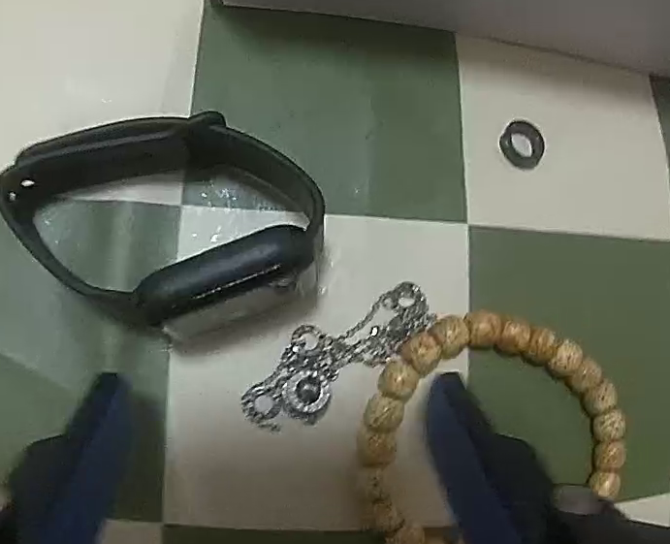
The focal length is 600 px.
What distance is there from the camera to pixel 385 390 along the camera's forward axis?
14.8 cm

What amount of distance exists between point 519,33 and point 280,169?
9.4cm

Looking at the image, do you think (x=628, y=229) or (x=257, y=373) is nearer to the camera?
(x=257, y=373)

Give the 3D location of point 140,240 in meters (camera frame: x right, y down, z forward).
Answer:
(-0.049, -0.008, 0.145)

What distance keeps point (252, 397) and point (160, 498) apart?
3.5cm

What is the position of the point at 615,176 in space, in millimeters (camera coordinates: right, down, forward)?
(89, -28, 172)

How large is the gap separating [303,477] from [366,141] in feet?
0.295

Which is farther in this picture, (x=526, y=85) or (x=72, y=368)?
(x=526, y=85)

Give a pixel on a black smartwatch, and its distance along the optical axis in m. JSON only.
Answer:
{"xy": [167, 228], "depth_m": 0.146}

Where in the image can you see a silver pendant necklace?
(332, 364)

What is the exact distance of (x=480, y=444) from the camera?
101 mm

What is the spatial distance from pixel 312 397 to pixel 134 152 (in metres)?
0.073

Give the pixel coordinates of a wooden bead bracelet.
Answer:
(496, 422)

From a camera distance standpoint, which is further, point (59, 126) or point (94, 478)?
point (59, 126)

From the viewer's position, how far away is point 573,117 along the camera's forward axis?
17.3 centimetres

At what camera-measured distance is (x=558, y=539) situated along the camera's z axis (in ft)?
0.255

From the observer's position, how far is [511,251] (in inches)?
6.36

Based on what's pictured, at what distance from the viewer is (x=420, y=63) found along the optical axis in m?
0.167

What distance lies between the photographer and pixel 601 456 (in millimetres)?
152

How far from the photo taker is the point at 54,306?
5.43 inches
